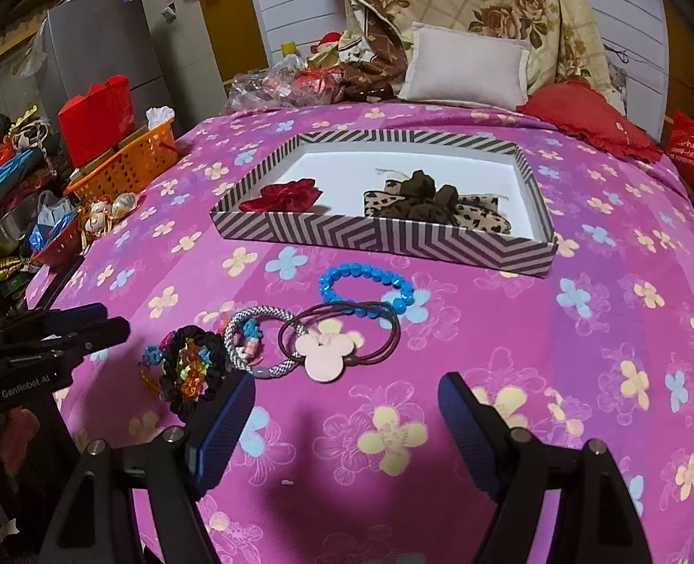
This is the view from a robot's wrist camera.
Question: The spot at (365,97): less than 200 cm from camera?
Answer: yes

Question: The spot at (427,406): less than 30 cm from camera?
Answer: yes

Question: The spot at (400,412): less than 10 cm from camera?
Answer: no

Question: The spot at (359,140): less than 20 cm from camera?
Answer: no

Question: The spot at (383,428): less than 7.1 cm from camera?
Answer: no

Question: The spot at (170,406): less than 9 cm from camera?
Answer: no

